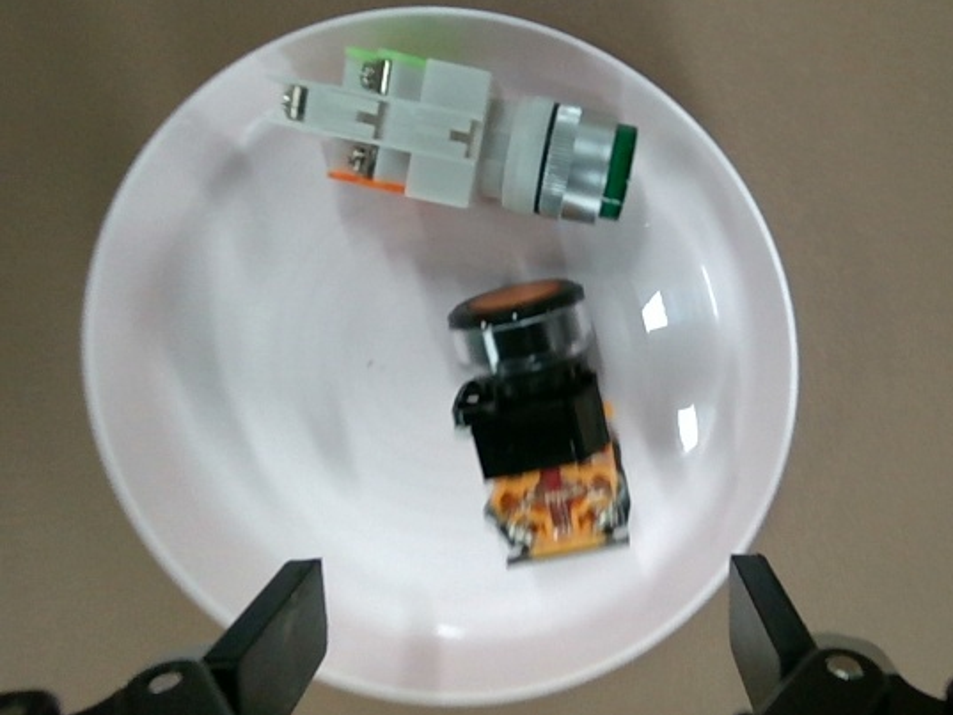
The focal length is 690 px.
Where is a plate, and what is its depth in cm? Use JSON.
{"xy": [274, 377], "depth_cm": 19.4}
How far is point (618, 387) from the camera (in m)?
0.190
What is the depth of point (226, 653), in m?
0.114
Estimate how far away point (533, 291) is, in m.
0.168
